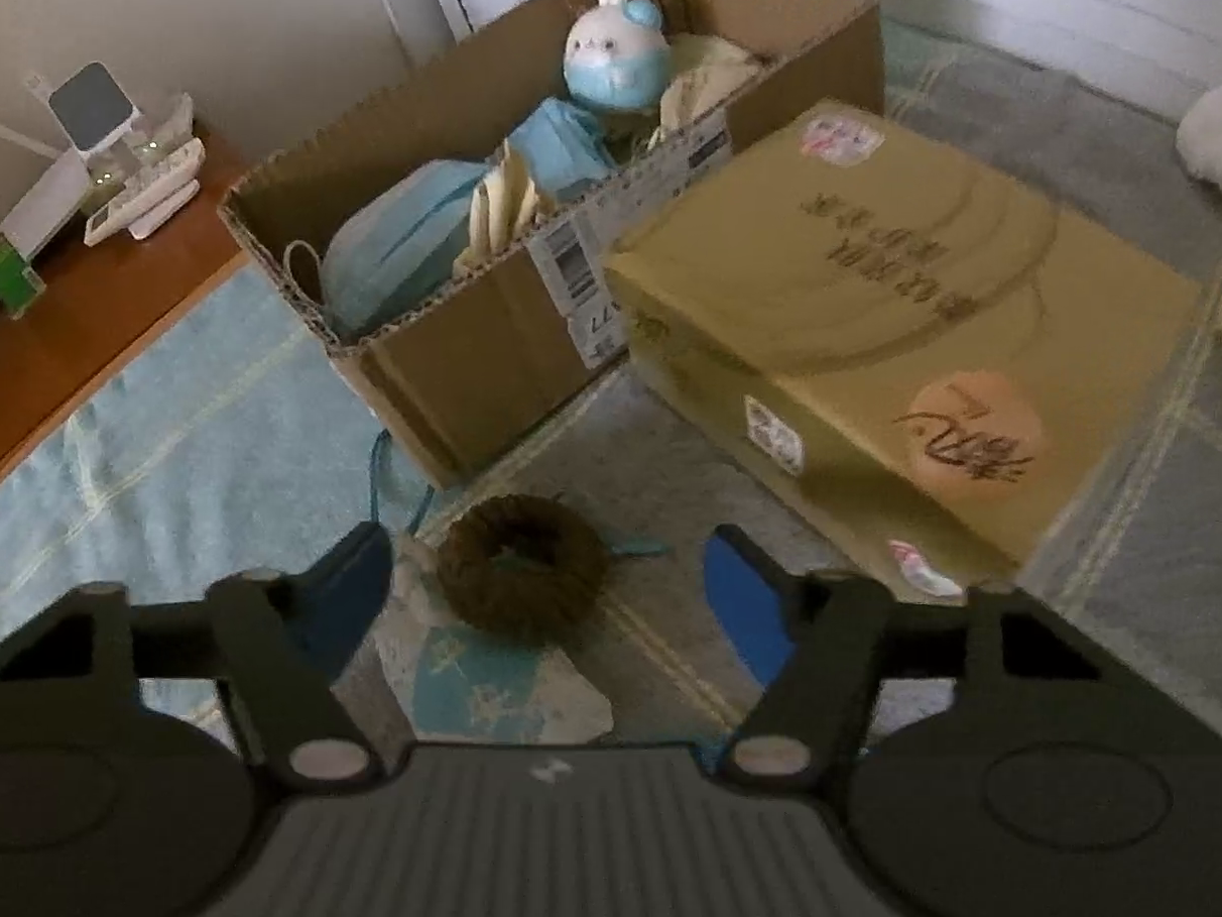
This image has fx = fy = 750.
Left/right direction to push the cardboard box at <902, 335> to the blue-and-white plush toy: left.
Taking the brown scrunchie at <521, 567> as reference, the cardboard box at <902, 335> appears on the right side in the photo.
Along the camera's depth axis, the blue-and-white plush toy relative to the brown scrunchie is farther.
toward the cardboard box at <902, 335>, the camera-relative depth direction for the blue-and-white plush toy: closer
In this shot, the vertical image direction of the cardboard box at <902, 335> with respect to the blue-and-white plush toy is down.
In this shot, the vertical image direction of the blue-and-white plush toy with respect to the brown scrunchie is up.
